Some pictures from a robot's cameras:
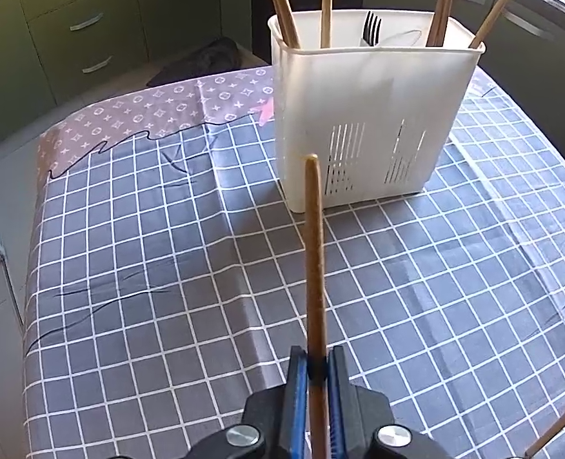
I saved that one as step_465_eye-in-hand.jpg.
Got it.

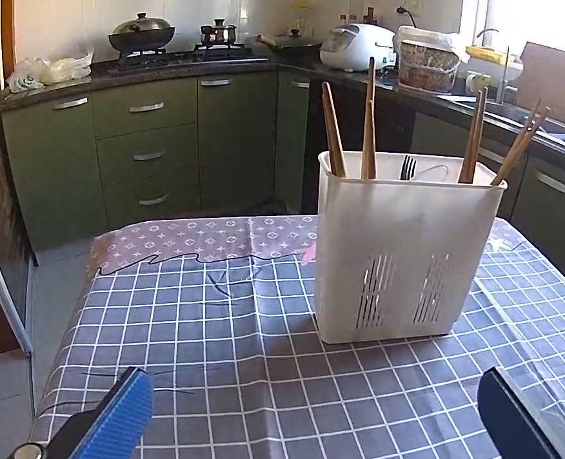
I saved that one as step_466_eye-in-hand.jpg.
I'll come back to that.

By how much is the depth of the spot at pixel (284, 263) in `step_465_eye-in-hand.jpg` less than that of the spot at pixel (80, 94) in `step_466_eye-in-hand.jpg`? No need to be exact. 1.11 m.
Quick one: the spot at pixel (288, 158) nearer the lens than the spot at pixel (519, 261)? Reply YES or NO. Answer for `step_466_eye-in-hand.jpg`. NO.
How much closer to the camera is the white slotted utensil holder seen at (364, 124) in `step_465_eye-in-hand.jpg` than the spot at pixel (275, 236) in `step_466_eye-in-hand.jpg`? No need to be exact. 0.23 m.
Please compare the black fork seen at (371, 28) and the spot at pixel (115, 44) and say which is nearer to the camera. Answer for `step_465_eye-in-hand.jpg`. The black fork seen at (371, 28).
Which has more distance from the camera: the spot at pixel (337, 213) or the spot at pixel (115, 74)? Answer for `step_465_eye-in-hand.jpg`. The spot at pixel (115, 74).
